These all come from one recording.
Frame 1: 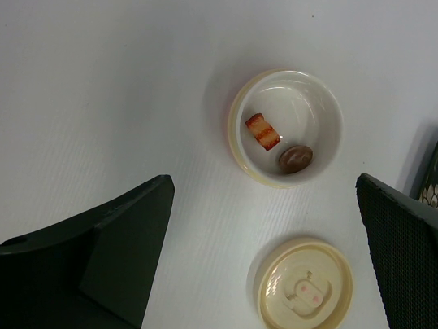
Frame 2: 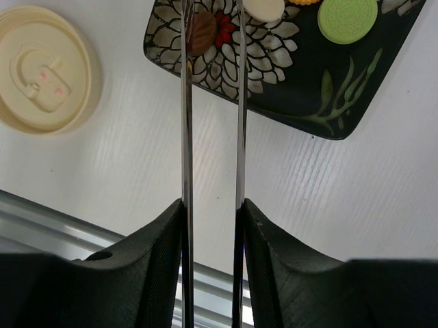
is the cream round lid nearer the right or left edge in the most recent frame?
left
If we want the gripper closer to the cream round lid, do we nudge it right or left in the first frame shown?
right
